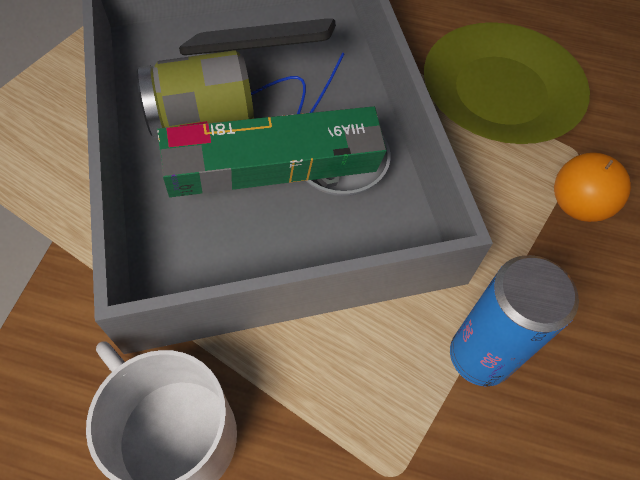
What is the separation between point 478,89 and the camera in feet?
2.02

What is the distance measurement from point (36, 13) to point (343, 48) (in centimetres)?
135.2

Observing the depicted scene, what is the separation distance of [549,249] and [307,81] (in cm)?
30.3

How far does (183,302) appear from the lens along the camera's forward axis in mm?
409

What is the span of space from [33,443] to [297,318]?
0.731ft

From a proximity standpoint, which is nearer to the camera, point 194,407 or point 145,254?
point 194,407

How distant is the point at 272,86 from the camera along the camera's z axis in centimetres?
61.1

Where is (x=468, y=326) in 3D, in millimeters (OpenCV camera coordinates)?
(109, 63, 417)

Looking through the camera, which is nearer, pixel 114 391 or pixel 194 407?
pixel 114 391

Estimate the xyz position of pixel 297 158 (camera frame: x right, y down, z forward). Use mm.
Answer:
(-19, -69, 482)

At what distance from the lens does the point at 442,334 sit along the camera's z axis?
18.98 inches

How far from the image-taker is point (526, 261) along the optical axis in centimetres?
36.6

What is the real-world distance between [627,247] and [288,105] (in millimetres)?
359

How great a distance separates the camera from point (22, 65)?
4.981 feet

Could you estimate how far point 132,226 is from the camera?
52.2 cm

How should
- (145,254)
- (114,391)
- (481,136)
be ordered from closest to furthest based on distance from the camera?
(114,391), (145,254), (481,136)

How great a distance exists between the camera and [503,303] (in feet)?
1.16
